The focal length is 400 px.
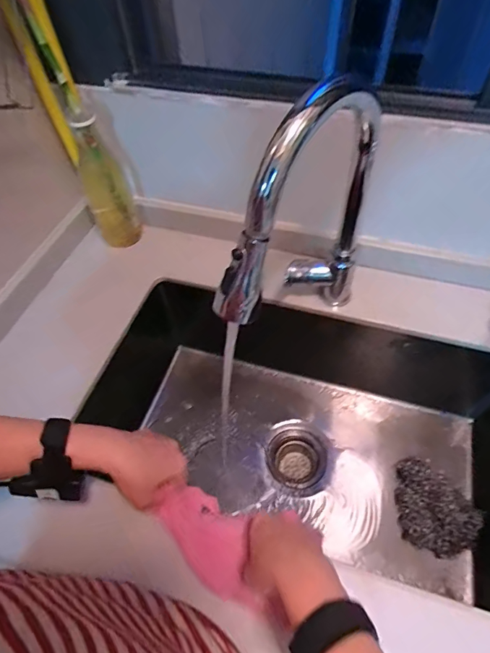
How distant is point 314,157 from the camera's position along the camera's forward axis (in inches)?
20.68

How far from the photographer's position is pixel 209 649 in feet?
1.229

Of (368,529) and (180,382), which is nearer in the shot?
(368,529)

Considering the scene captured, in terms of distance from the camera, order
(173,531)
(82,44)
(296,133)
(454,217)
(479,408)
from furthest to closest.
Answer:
(479,408) > (454,217) > (82,44) > (173,531) > (296,133)

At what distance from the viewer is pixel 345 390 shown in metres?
0.812

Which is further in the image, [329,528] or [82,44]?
[329,528]

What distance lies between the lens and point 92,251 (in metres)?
0.745

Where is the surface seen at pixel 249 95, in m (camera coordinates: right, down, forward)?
(0.007, -0.334, 0.584)

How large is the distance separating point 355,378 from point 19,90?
83.5 cm

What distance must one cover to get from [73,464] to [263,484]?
15.72 inches

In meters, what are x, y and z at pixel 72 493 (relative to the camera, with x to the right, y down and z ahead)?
(-0.183, 0.177, 0.428)

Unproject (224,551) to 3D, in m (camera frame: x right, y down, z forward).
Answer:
(-0.023, 0.246, 0.441)

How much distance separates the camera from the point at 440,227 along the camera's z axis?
0.673 m

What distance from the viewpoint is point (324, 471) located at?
2.406ft

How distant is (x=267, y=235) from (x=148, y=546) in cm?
40.9

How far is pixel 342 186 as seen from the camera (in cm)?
58.6

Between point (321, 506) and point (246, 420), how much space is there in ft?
0.665

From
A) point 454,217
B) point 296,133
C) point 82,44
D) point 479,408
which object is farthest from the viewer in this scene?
point 479,408

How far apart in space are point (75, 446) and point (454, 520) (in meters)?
0.579

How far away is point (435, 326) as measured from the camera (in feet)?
2.292

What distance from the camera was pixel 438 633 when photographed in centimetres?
41.1

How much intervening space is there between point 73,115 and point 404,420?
754mm

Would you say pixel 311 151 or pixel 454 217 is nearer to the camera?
pixel 311 151
